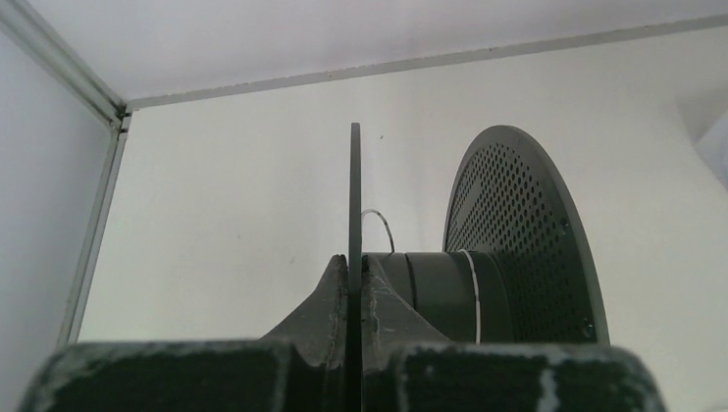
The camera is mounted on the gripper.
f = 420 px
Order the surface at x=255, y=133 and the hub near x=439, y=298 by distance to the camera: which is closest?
Closer: the hub near x=439, y=298

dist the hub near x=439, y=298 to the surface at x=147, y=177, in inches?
Around 19 in, point to point.

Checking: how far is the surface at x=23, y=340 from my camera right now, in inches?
About 18 in.

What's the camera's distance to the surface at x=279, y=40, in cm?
That's 55 cm.

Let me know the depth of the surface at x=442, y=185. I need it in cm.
About 48 cm from the camera.

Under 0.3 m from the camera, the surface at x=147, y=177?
No.

